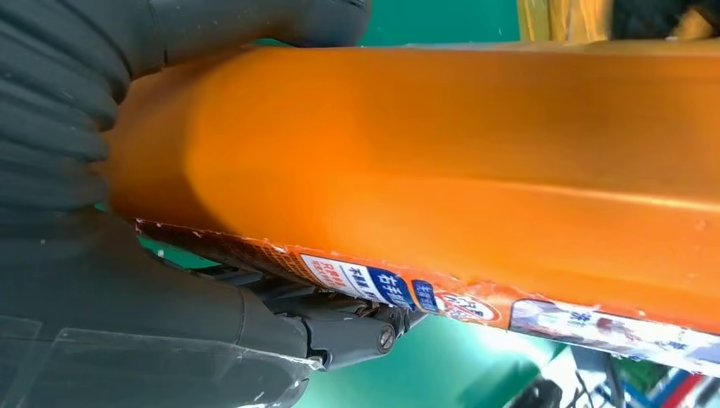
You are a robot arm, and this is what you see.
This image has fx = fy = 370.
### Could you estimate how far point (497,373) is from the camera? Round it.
About 23 inches from the camera.

